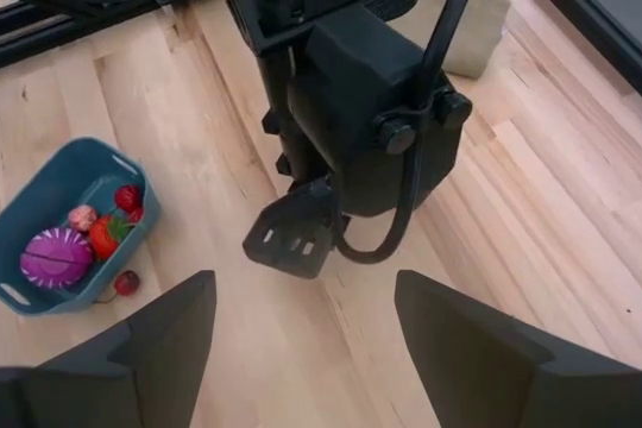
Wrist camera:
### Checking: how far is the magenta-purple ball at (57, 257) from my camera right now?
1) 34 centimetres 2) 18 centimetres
1

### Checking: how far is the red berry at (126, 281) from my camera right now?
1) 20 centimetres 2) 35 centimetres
2

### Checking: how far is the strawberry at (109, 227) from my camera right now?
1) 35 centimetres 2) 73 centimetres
1

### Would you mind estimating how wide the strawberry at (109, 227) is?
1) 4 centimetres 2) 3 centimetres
2

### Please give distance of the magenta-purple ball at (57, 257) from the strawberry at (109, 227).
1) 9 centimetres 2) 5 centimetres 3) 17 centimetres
2

